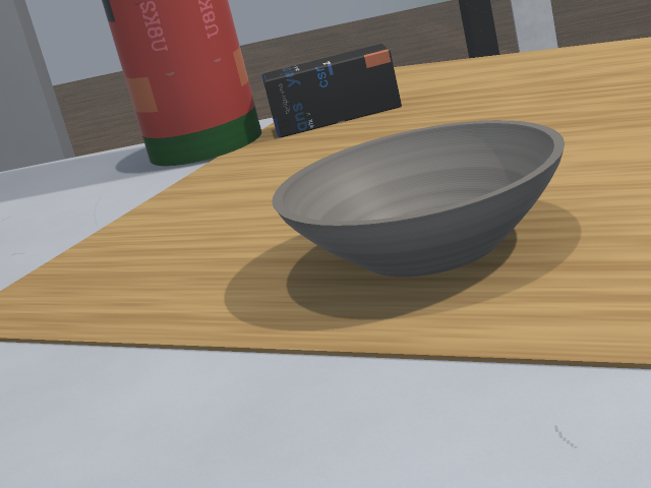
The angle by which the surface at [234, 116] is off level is 89°.
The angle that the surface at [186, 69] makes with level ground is 90°.
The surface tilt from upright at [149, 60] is 0°.
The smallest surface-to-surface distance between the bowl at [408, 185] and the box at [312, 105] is 154 millimetres.
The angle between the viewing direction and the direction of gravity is 70°.
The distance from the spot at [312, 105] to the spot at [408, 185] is 169 millimetres.
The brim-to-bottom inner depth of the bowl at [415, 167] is 25 millimetres.
